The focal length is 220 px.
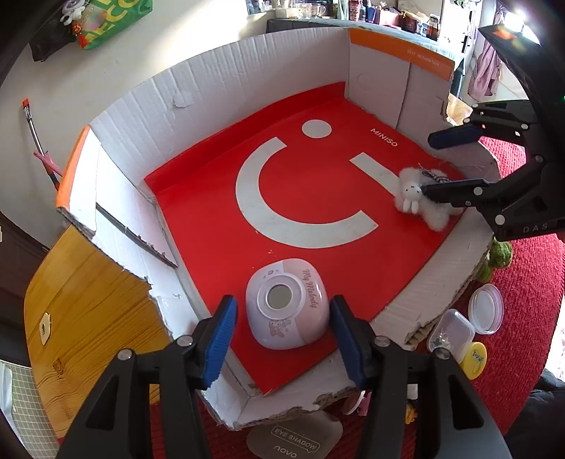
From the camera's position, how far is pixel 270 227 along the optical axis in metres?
0.161

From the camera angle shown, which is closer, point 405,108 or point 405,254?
point 405,254

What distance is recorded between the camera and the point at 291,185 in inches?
6.98

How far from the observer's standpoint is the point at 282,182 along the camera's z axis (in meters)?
0.180

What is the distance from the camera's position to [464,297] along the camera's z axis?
0.122m

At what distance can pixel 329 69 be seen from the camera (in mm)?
184

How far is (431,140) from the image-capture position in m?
0.151

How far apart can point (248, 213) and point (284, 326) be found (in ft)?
0.323

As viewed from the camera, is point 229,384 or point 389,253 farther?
point 389,253

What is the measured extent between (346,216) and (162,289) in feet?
0.449

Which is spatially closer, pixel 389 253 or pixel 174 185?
pixel 389 253

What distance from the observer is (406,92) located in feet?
0.514

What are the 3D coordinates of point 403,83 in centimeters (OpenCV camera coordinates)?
(12.4, -16.6, 15.0)

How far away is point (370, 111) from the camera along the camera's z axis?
214 millimetres

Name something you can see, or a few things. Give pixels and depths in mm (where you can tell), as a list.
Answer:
- tabletop (523,317)
- tag (295,441)
- liner (318,183): 176 mm
- box (219,70): 136 mm

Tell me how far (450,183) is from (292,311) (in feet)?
0.454

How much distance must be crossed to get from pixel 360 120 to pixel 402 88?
67mm

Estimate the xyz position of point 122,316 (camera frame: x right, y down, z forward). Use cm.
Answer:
(-14.3, 6.4, 14.7)
